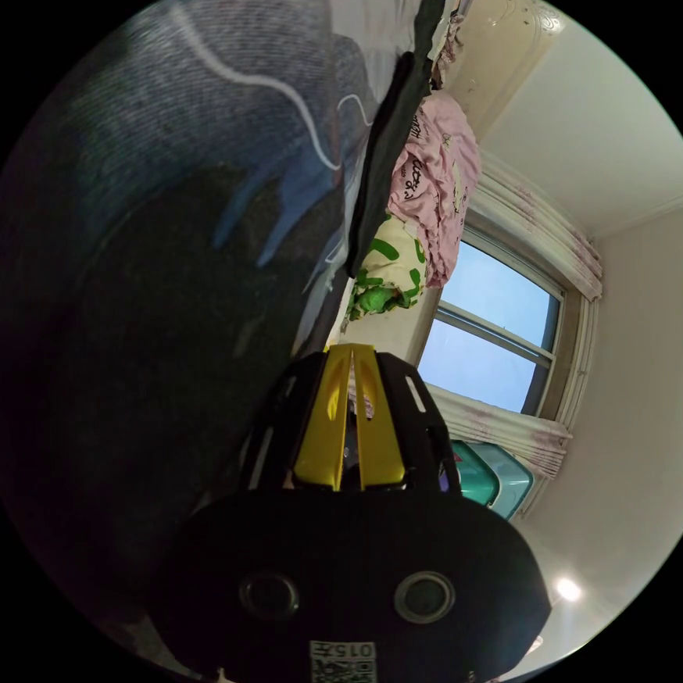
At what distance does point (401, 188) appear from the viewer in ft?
2.077

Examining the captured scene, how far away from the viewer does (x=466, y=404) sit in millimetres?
1335

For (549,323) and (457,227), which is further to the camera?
(549,323)

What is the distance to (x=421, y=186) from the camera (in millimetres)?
650

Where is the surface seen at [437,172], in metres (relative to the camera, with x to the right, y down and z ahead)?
(0.346, -0.626, 0.617)

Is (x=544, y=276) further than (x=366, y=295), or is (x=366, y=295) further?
(x=544, y=276)

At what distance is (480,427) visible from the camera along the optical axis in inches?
52.08

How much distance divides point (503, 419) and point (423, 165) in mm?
1699

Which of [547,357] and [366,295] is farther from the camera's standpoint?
[547,357]

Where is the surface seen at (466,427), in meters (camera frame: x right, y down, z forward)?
(0.882, 0.614, 1.326)

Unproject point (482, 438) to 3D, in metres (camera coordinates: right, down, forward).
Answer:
(1.032, 0.721, 1.317)

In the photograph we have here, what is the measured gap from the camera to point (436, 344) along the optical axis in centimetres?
170.3

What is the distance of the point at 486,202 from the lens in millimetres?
1305

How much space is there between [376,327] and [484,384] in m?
1.146

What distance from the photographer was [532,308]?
5.652ft

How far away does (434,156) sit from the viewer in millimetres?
550

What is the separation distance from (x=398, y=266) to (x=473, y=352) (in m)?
1.389

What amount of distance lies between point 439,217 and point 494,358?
1.498 meters

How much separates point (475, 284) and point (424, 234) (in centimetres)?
125.4

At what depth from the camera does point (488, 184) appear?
1.303m

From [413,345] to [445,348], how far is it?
0.358 m
